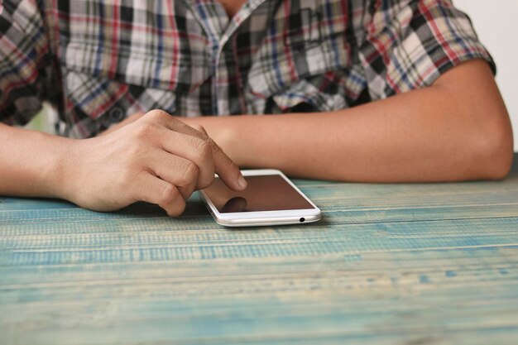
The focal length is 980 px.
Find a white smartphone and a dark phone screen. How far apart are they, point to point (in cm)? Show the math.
White smartphone: at (260, 201), depth ≈ 66.9 cm
Dark phone screen: at (256, 195), depth ≈ 68.5 cm
Gap across the image ≈ 0.4 cm
Depth gap = 68.5 - 66.9 = 1.6 cm
Distance = √(gap across the image² + depth gap²) = √(0.4² + 1.6²) = 1.6 cm
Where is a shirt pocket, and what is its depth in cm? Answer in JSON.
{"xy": [127, 72], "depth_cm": 93.3}
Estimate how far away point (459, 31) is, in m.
0.875
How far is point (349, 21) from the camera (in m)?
0.966
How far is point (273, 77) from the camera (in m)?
0.961
